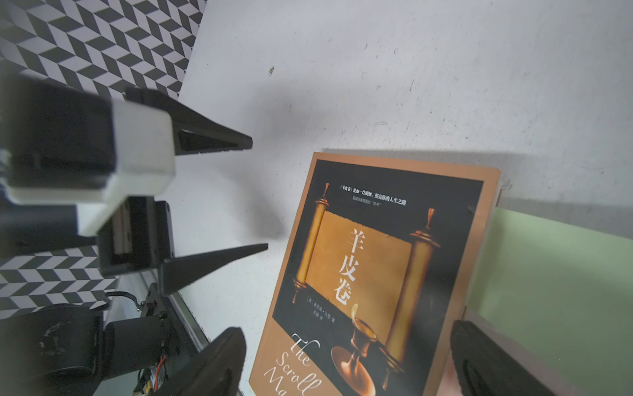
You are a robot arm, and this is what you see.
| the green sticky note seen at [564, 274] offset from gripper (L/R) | right by 114 mm |
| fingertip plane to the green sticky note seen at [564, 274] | 18 mm |
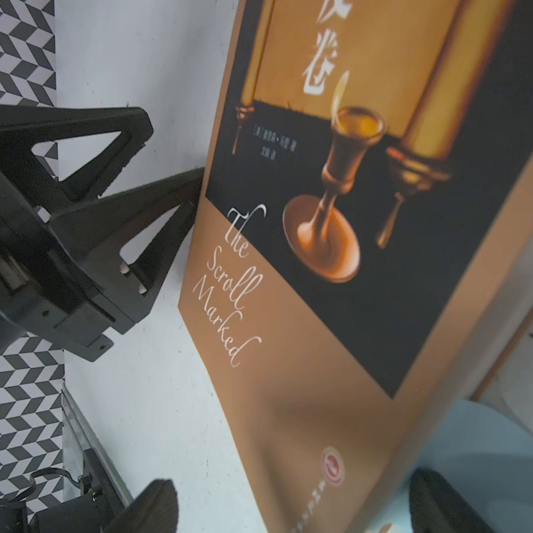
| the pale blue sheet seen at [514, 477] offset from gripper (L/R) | right by 62 mm |
